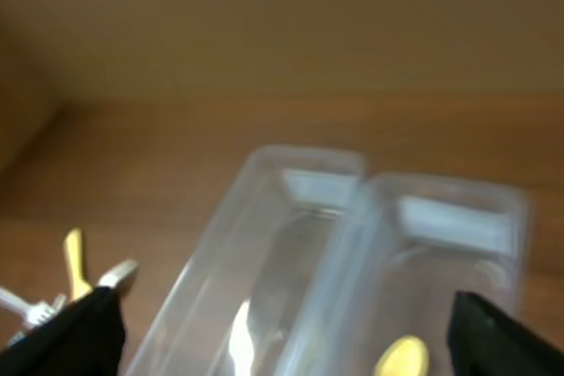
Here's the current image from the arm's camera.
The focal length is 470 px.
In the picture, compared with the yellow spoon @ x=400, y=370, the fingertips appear higher.
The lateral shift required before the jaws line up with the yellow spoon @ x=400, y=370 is 4 inches right.
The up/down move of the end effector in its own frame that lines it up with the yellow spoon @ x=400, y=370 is 10 inches down.
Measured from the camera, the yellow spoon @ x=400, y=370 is 15 inches away.
